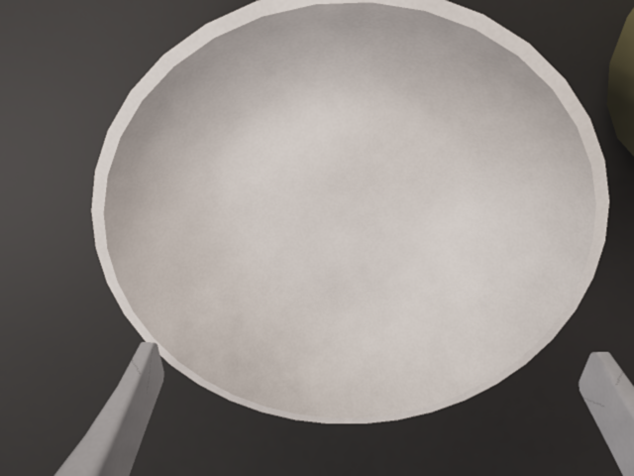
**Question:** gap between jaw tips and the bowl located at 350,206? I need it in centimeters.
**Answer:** Close to 5.4 cm.

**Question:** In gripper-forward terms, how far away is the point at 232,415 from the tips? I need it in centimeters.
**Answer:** The point at 232,415 is 5.6 cm ahead.

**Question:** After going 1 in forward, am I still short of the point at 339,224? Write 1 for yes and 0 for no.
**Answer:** 1

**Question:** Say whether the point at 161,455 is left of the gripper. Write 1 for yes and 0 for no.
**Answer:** 1

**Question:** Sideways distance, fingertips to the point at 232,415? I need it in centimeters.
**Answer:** Maybe 5.1 cm to the left.

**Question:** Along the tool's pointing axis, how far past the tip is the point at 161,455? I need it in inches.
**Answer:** Roughly 2.2 in ahead of the tips.

